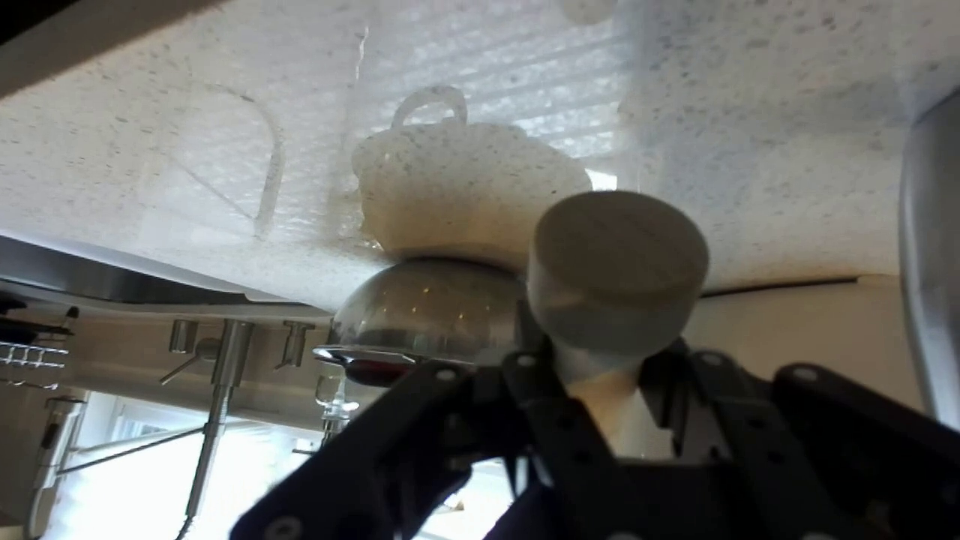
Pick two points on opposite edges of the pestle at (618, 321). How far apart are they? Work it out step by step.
Real size ~ 3.4 cm
Opposite edges: (529, 302), (680, 334)
Apparent size = sqrt((680 - 529)**2 + (334 - 302)**2) = 154 px
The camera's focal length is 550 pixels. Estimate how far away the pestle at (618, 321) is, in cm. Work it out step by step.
Depth = focal length * real size / apparent size = 550 * 3.4 / 154 = 12.1 cm
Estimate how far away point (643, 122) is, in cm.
19.3
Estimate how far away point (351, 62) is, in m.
0.176
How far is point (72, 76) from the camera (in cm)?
20.4
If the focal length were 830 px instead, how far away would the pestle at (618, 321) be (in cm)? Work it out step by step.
Depth = focal length * real size / apparent size = 830 * 3.4 / 154 = 18.3 cm
